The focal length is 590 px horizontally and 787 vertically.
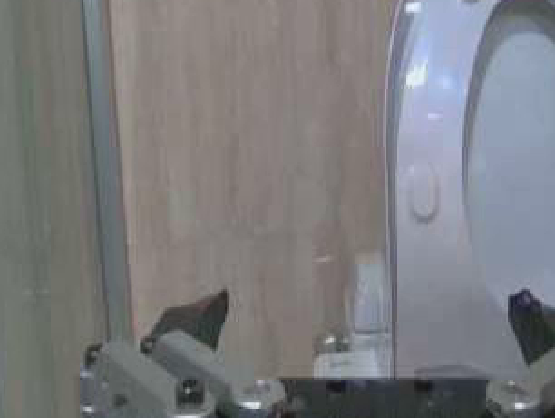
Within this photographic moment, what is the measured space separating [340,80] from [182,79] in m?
0.265

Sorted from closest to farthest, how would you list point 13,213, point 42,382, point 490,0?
point 490,0 → point 13,213 → point 42,382

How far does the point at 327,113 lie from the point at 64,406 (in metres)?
0.526

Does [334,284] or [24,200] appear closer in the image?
[24,200]

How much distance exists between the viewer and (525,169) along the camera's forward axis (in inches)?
28.27

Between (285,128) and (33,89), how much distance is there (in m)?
0.384

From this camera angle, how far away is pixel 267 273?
104.1 centimetres

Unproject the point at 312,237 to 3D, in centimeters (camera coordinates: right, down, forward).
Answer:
(6.0, 3.5, 103.3)

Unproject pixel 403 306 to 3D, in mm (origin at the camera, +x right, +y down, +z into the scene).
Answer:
(145, 84, 684)

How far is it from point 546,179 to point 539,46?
0.127m

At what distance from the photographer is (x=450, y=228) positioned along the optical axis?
2.176ft

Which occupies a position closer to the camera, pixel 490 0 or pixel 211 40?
pixel 490 0

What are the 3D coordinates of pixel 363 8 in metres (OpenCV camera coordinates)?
(0.143, -0.254, 0.969)

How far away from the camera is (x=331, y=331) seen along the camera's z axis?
105.4 centimetres

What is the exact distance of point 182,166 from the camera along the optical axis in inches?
40.26

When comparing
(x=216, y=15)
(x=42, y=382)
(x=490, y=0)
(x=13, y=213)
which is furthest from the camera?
(x=216, y=15)

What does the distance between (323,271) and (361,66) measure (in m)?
0.276

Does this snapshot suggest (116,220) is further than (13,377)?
Yes

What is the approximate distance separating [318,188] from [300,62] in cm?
16.4

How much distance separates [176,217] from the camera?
103.6 centimetres

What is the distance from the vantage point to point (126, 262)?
1.055 meters

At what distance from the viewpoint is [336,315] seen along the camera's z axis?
1.053 meters

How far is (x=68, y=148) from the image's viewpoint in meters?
0.938
